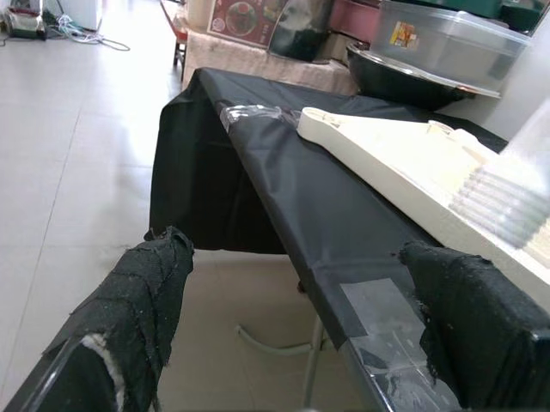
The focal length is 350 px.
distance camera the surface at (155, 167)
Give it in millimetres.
about 810 millimetres
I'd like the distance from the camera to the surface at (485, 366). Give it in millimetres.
about 68 millimetres
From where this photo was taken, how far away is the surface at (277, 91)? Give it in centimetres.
about 67.4 centimetres
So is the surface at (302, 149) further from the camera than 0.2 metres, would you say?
yes
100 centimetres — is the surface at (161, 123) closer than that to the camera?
yes
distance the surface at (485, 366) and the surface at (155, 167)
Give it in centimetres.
about 81.8 centimetres
